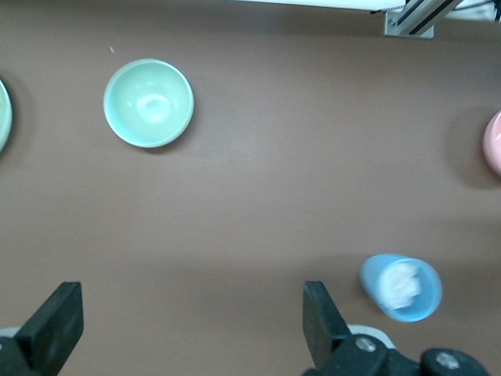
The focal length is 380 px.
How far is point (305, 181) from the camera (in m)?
0.603
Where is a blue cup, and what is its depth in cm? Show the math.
Pixel: (409, 300)
Endpoints: (401, 255), (401, 321)
Apparent size = 321 − 255 = 66 px
True size ≈ 8.6 cm
Distance = focal length × true size ÷ apparent size = 380 × 8.6 ÷ 66 = 49.5 cm
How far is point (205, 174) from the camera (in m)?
0.609
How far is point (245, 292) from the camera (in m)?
0.587
